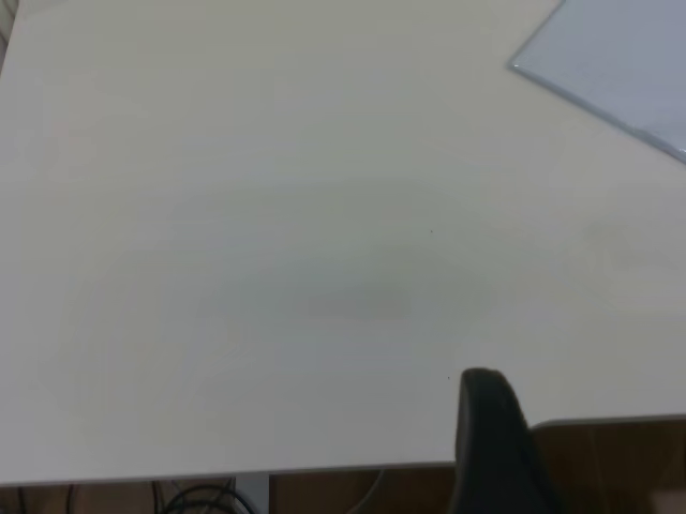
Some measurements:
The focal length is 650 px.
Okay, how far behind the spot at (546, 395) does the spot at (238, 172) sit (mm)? 90 millimetres
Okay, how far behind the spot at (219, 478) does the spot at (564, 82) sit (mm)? 123 millimetres
